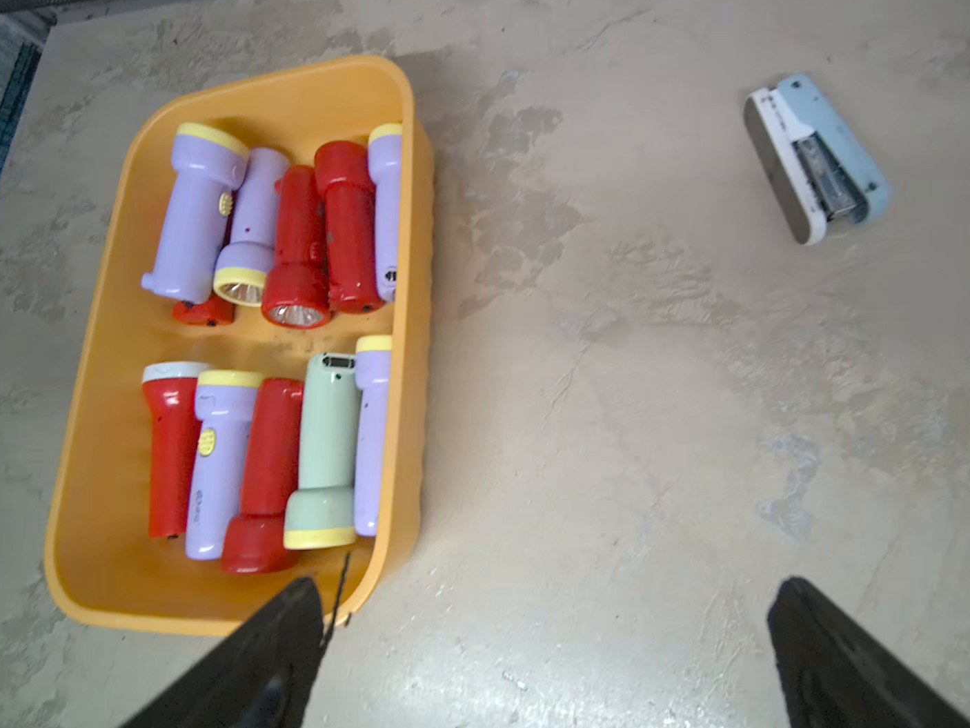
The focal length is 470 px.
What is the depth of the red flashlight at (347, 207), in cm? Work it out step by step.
Real size ≈ 12.5 cm
Endpoints: (340, 141), (360, 312)
Size in pixels = √((360 - 340)² + (312 - 141)²) = 172 px
Depth = focal length · real size / size in pixels = 470 · 12.5 / 172 = 34.2 cm
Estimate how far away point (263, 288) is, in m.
0.343
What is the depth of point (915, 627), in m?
0.252
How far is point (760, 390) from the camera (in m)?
0.295
